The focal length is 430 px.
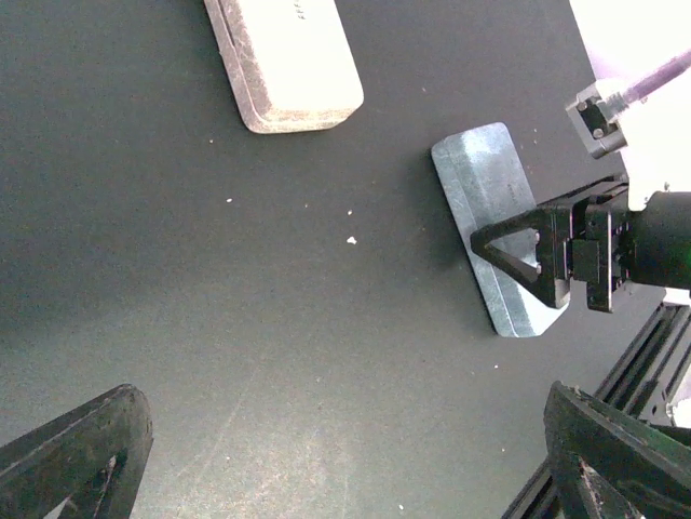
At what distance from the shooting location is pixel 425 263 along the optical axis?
301 millimetres

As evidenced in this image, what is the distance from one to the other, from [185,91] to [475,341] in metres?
0.254

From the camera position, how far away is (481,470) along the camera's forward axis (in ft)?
0.977

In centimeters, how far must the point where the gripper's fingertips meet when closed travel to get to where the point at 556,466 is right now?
4.5

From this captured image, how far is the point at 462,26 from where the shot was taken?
38.6 cm

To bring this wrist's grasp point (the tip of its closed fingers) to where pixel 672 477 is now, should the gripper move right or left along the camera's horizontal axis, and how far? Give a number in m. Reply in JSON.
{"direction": "right", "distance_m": 0.045}

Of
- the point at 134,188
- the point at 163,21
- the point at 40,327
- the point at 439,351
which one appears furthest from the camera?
the point at 439,351

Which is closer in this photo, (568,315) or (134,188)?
(134,188)

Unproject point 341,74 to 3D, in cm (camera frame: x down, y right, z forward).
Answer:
(-10.6, -0.3, 23.7)

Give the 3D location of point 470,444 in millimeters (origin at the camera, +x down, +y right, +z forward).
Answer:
(128, 87, 296)

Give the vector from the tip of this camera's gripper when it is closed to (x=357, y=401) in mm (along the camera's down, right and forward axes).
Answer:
(48, 6, 151)

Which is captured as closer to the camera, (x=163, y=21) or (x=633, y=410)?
(x=163, y=21)

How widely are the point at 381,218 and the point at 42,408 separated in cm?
20.5

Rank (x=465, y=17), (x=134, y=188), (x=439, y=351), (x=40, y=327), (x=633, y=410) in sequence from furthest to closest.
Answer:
(x=633, y=410), (x=465, y=17), (x=439, y=351), (x=134, y=188), (x=40, y=327)

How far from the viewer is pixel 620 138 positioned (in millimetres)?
237

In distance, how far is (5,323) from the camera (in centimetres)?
15.9

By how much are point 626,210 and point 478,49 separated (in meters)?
0.231

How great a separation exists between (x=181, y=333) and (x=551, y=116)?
447 millimetres

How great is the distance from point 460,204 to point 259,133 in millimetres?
161

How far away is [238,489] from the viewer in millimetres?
198

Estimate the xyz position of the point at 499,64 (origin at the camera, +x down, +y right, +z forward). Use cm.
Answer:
(-19.5, 15.1, 41.4)

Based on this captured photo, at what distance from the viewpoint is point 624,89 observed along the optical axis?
0.238 metres

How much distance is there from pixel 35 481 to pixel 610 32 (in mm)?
770

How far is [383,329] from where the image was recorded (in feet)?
0.877

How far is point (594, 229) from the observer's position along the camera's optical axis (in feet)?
0.779

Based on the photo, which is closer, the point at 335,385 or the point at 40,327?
the point at 40,327

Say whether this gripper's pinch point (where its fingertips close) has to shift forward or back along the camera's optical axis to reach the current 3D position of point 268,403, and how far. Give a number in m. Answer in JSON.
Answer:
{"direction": "forward", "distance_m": 0.118}
